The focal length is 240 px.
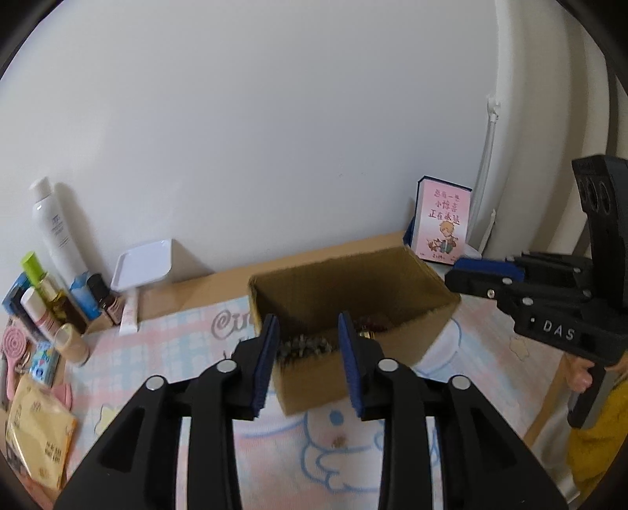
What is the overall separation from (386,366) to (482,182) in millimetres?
735

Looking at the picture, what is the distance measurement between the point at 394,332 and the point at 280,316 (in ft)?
0.398

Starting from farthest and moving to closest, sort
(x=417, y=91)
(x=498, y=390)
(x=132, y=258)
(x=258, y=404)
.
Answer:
(x=417, y=91)
(x=132, y=258)
(x=498, y=390)
(x=258, y=404)

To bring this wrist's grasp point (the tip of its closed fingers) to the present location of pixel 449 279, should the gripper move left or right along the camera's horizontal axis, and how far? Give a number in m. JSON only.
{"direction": "right", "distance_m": 0.100}

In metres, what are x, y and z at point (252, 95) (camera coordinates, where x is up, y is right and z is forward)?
(0.229, -0.080, 0.266)

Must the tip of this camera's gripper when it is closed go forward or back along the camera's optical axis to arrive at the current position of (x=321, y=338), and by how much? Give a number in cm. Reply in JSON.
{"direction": "forward", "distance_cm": 13.0}

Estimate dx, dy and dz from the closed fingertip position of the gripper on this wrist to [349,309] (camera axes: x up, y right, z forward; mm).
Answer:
(-21, 47, 155)

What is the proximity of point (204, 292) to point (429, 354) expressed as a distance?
339 mm

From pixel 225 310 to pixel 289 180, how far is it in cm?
21.9

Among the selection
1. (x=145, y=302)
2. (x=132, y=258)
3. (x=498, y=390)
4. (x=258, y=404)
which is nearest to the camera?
(x=258, y=404)

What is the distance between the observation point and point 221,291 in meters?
0.352

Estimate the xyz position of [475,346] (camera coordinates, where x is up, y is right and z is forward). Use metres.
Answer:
(-0.122, 0.239, 0.277)

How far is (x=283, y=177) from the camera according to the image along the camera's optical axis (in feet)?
1.178

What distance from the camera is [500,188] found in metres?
0.506

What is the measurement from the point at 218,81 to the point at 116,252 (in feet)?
0.972

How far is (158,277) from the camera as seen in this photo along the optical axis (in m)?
0.258

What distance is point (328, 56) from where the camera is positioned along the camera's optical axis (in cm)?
26.3

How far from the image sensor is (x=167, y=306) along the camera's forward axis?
0.316 metres

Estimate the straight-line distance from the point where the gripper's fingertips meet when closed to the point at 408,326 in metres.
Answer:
0.084

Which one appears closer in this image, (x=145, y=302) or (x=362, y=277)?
(x=362, y=277)

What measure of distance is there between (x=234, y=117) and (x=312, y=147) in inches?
5.19

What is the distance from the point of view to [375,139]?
38.4 cm

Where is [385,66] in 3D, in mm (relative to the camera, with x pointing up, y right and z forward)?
(342, 130, 301)

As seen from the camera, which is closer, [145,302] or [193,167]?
[193,167]

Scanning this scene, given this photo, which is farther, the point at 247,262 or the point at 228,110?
the point at 247,262

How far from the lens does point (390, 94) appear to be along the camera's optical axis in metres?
0.339

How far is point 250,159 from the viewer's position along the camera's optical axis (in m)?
0.320
